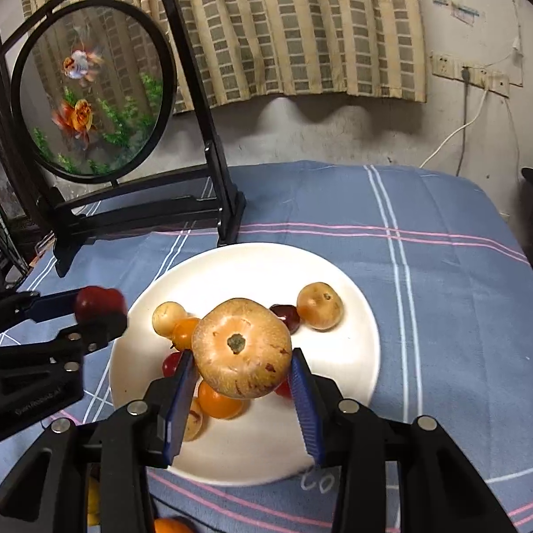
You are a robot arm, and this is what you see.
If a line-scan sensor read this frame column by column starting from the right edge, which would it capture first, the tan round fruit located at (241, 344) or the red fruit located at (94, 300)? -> The tan round fruit
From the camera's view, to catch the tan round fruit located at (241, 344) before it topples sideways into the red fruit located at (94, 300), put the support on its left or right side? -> Left
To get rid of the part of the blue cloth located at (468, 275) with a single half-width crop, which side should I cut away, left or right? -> Right
